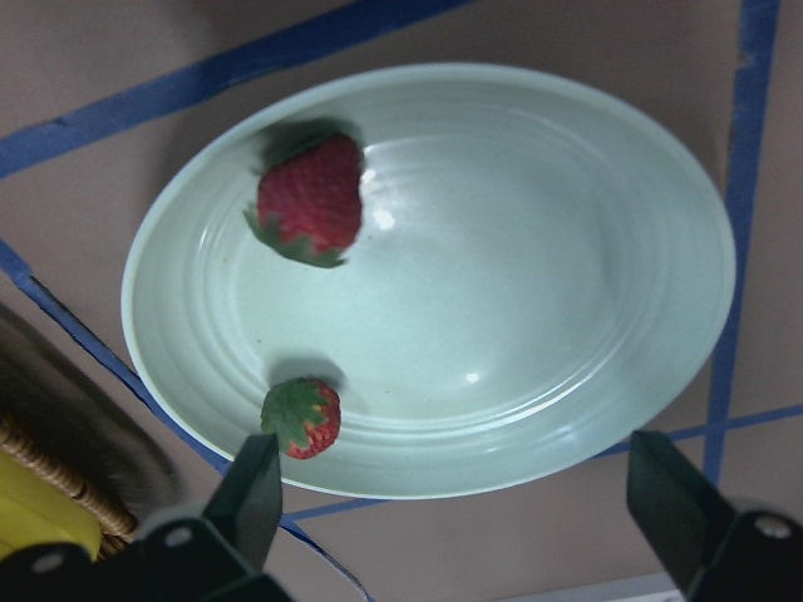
In this view, is the plate seen at 531,294 located to the left of the fingertips? (yes/no)
No

right or left: where does the plate seen at 531,294 have to go to get to the strawberry seen at 303,406?
Left

Should the gripper move up or down in the image if it needs to get away from the plate seen at 531,294?
Down

Would the fingertips stop short of the strawberry seen at 303,406 with the gripper advancing 100 mm? (yes/no)
No

